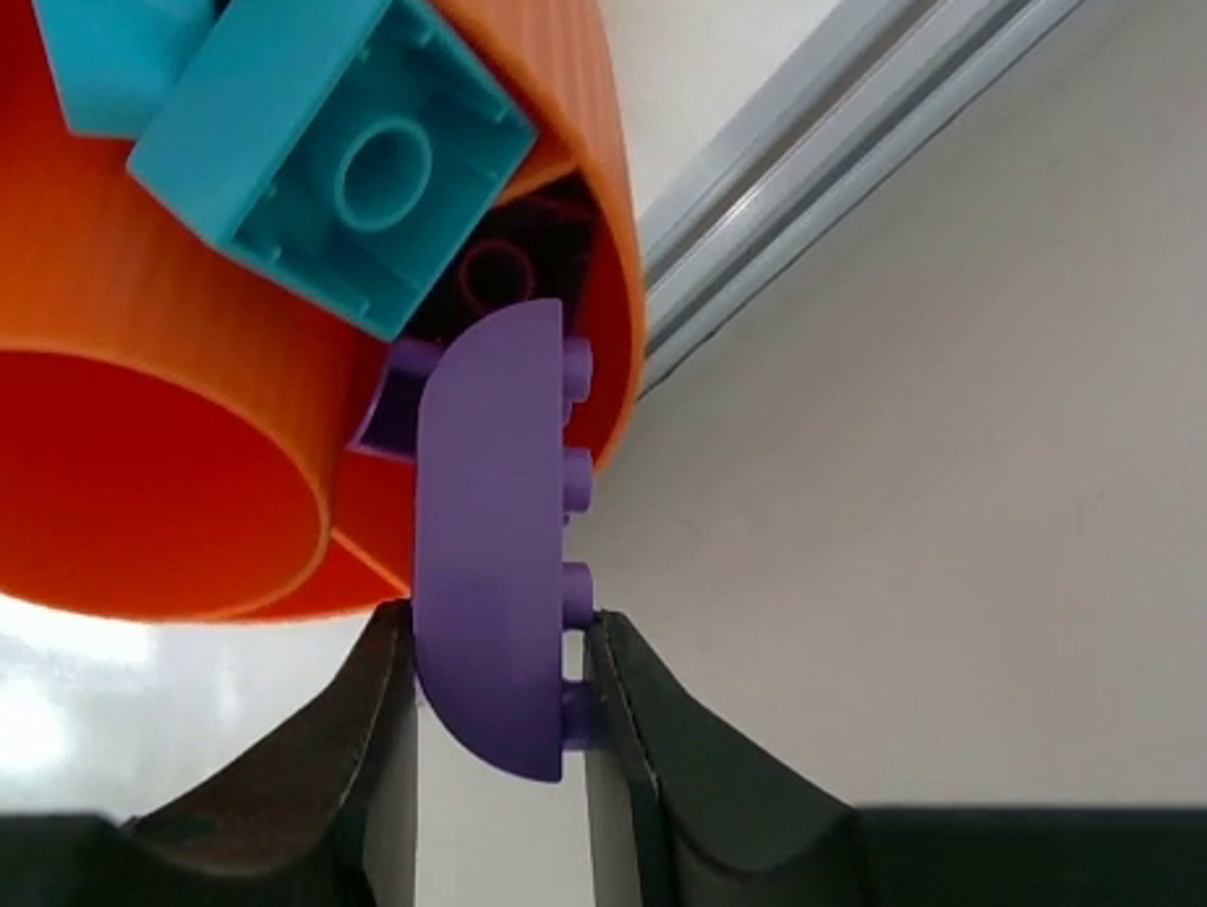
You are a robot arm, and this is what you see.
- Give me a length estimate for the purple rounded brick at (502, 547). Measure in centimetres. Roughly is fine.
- It's about 6 centimetres long.
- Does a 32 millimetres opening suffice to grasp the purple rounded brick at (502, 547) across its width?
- yes
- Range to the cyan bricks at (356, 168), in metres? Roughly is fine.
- I'd say 0.11 metres.
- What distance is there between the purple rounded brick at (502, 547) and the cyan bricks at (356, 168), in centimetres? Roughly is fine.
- That's roughly 5 centimetres.
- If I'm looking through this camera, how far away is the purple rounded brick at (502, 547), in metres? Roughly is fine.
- It's 0.13 metres away.
